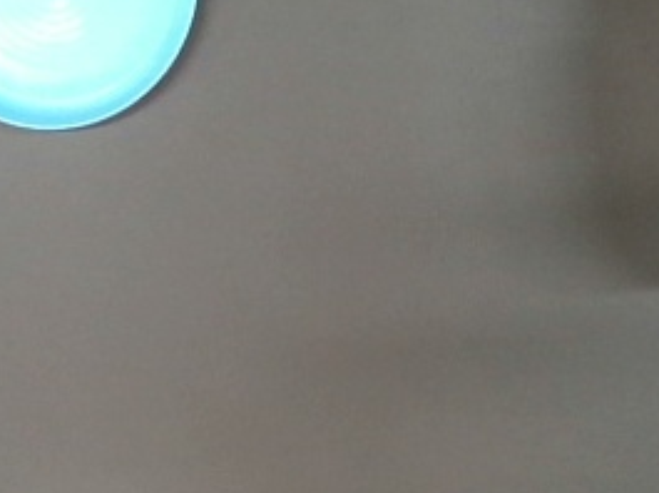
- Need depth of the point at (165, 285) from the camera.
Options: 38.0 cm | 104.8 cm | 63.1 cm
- 63.1 cm
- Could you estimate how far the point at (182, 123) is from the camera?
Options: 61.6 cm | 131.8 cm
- 61.6 cm
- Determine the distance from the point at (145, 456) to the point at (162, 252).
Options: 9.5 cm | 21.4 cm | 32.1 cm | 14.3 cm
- 14.3 cm
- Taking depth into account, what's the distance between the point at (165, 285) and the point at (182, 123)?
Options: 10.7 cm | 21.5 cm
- 10.7 cm
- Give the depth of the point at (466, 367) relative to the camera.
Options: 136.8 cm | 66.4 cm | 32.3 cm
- 66.4 cm
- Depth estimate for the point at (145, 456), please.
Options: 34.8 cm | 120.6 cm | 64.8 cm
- 64.8 cm
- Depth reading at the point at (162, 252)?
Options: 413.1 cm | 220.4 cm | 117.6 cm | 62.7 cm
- 62.7 cm
